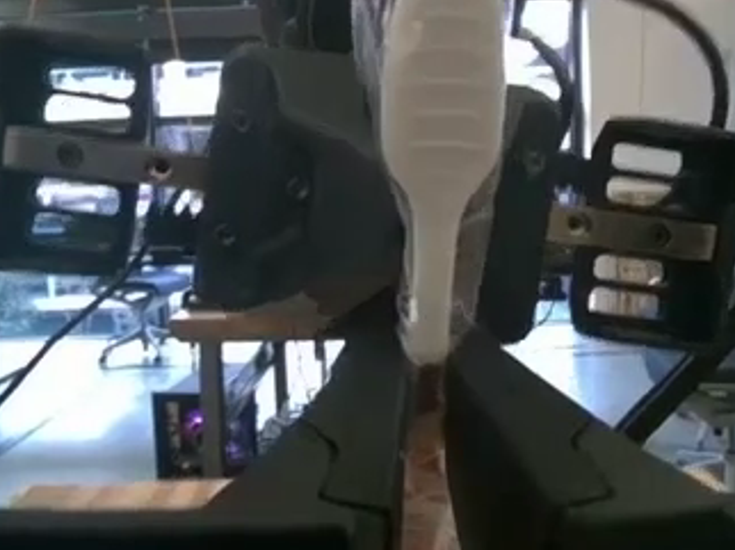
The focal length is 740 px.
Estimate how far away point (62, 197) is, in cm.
18.1
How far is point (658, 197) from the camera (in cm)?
19.8
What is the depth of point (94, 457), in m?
2.99
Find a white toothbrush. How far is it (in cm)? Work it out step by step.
Position in the image: (441, 76)
Edge pixels: (382, 135), (501, 135)
Size in pixels = 501 - 382 = 119 px
Real size ≈ 1.5 cm
Distance = focal length * real size / size in pixels = 740 * 1.5 / 119 = 9.3 cm
